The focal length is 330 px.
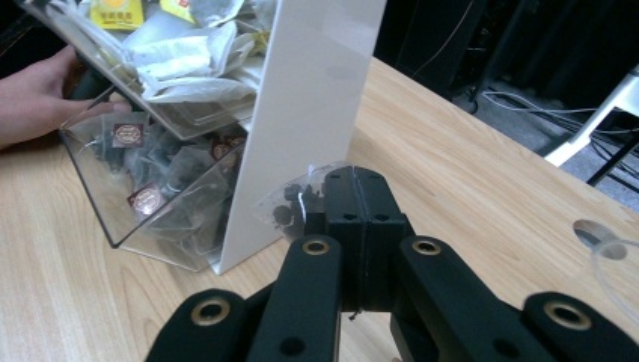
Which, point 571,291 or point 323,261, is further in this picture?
point 571,291

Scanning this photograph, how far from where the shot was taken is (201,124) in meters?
0.173

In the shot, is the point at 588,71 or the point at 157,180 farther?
the point at 588,71

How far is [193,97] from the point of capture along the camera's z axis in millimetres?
163

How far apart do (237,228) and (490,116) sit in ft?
5.911

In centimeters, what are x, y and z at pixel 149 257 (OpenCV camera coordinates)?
(-13.4, 6.1, 25.9)

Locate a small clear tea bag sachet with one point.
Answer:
[291, 201]

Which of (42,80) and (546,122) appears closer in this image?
(42,80)

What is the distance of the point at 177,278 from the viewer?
0.250 m

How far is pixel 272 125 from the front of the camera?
192mm

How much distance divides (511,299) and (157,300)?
0.282m

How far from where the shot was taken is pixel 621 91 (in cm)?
133.0

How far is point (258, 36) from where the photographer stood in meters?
0.186

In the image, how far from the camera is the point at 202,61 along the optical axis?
16.2cm

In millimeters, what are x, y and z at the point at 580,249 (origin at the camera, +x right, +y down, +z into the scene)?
(262, 69, 325)

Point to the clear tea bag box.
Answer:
(181, 187)

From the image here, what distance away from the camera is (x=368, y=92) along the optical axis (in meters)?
0.493

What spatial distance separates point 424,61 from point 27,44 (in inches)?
55.37

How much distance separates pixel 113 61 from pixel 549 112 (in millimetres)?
2125
